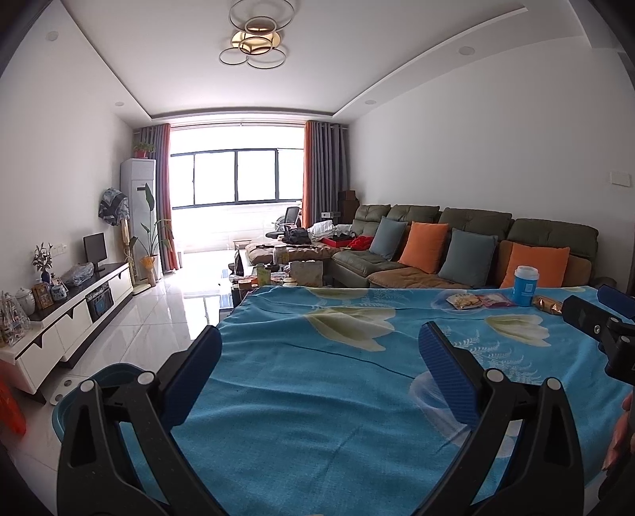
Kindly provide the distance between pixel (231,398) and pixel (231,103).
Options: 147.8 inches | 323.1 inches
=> 147.8 inches
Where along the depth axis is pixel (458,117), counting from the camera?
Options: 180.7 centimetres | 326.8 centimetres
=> 180.7 centimetres
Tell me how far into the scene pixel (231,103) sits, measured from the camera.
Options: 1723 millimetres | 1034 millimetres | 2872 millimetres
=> 2872 millimetres
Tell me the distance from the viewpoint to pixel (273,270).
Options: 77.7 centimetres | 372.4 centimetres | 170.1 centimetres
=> 170.1 centimetres
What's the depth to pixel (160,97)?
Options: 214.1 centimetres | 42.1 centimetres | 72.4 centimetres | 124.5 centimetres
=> 214.1 centimetres
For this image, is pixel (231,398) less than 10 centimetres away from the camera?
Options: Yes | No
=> No
